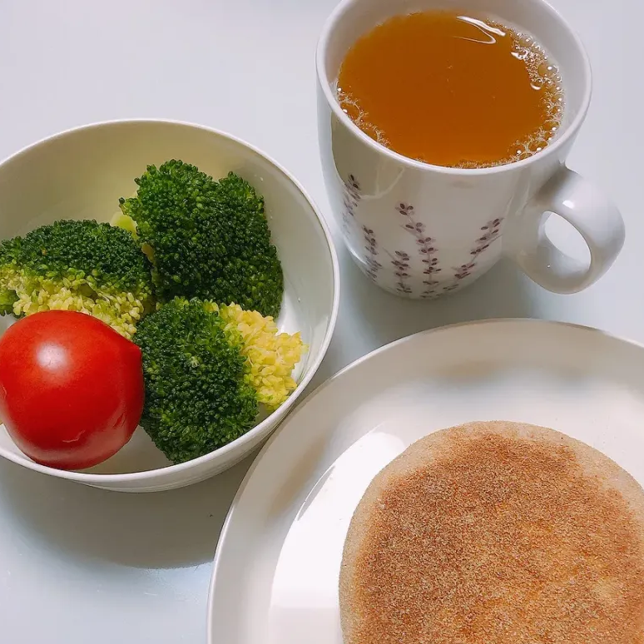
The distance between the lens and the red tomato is 30.1cm.
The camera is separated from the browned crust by 30.1cm.
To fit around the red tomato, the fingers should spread 4.6cm.
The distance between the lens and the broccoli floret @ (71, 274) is 32.5cm.
